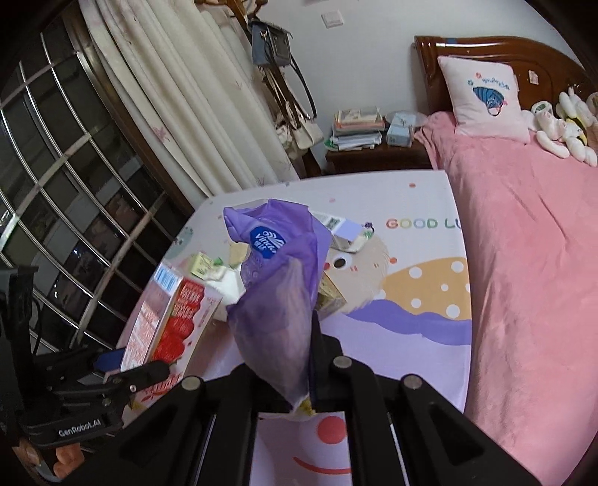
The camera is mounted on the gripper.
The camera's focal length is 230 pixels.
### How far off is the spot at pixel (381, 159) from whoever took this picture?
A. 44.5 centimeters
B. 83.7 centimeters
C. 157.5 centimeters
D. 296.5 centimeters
B.

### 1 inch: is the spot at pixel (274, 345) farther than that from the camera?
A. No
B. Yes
B.

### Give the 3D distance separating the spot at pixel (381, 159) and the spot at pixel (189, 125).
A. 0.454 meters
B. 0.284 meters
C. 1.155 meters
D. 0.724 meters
D.

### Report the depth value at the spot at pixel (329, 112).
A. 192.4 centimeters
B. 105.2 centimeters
B.

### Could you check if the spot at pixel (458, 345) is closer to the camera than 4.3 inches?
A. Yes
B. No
B.

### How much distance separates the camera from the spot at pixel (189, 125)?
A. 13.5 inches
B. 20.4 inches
B.

